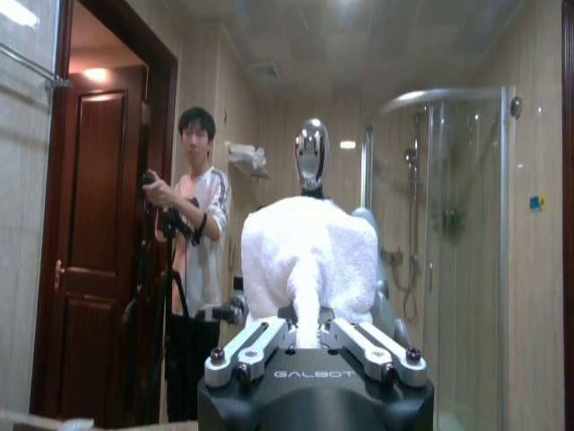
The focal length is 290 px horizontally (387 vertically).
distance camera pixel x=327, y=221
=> Looks like 0.24 m.
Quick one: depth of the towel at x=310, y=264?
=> Looks like 0.21 m.
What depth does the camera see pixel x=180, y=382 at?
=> Pixel x=180, y=382 sits about 1.47 m away.
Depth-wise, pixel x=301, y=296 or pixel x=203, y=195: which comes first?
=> Pixel x=301, y=296 is nearer the lens.
